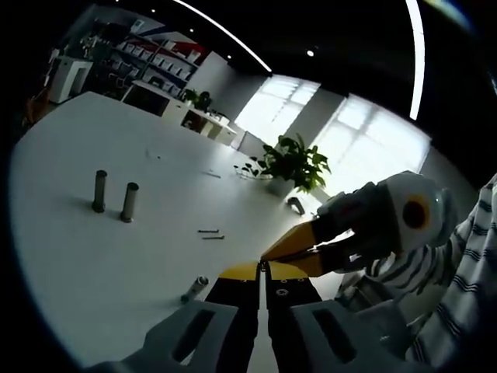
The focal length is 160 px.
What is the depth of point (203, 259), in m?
0.251
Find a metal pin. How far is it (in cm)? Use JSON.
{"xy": [126, 215], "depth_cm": 19.2}
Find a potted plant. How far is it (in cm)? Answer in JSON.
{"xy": [296, 166], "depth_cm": 86.9}
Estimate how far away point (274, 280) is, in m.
0.082
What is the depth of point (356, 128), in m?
2.267
